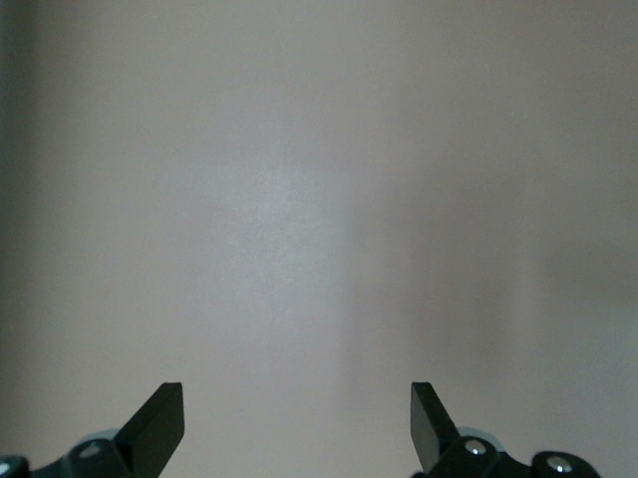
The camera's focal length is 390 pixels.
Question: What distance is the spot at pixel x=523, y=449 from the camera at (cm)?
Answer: 49.0 centimeters

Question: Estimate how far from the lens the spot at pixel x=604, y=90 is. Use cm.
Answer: 48.2 centimeters

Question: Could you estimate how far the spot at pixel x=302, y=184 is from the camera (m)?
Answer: 0.495 meters

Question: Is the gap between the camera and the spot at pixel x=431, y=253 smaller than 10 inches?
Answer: no

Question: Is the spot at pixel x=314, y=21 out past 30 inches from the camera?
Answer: no

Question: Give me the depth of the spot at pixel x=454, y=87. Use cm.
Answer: 48.8 centimeters

